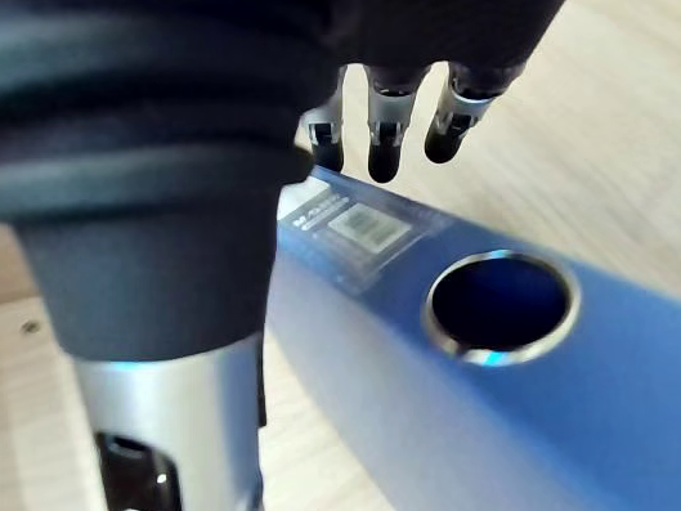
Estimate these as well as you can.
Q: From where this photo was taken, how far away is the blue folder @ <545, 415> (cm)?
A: ~8.3 cm
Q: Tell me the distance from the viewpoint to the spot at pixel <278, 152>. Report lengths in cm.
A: ~6.1 cm
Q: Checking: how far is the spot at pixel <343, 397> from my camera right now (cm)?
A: ~17.6 cm
